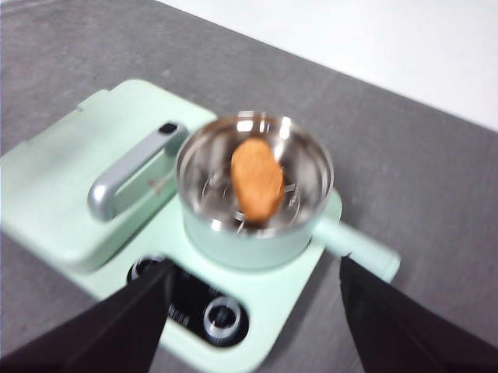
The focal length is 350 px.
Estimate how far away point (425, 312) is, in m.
0.084
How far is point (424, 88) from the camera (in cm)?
63.6
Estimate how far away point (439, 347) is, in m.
0.070
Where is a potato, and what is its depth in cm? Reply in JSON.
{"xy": [257, 178], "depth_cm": 33.7}
